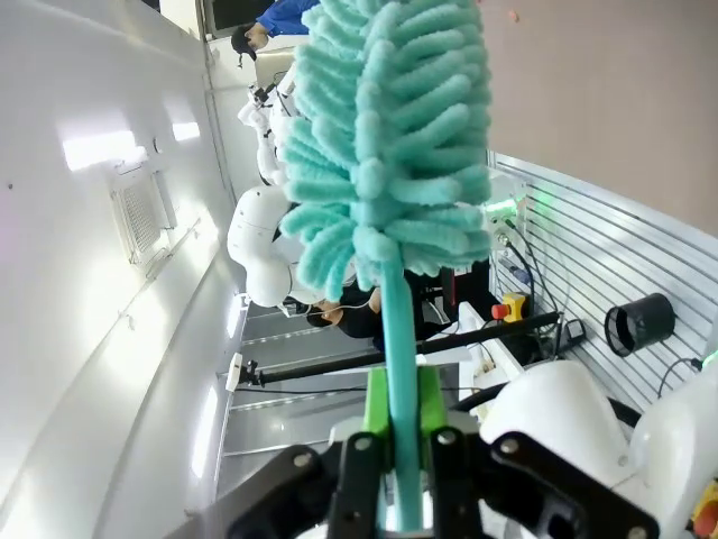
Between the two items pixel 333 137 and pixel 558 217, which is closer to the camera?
pixel 333 137

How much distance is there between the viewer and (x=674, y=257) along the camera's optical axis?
0.338 meters

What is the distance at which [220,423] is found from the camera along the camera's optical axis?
3733 millimetres

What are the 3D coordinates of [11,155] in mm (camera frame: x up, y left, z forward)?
(609, 1659, 1430)

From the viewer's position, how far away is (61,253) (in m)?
1.849

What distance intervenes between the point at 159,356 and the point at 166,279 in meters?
0.679

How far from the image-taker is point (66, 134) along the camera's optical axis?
1.931 m

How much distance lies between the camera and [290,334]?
4.537 m

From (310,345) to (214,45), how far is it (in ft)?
14.835

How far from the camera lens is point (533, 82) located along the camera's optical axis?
1.776 feet

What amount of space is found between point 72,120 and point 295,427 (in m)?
3.306

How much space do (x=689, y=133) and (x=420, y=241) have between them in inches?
14.58

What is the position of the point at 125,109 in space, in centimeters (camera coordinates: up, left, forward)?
(133.9, 176.9, 267.8)

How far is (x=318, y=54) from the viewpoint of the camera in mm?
122

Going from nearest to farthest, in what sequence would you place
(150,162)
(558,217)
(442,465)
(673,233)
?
(442,465) → (673,233) → (558,217) → (150,162)

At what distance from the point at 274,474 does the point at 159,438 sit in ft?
9.888

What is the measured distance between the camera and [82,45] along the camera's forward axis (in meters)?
1.995

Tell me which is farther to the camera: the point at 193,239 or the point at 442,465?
the point at 193,239

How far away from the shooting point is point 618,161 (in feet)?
1.317

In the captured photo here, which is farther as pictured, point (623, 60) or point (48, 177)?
point (48, 177)

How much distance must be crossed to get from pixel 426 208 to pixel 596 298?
66.3cm

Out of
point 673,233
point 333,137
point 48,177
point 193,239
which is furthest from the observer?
point 193,239

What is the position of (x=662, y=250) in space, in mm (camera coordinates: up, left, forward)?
(32, -345, 357)
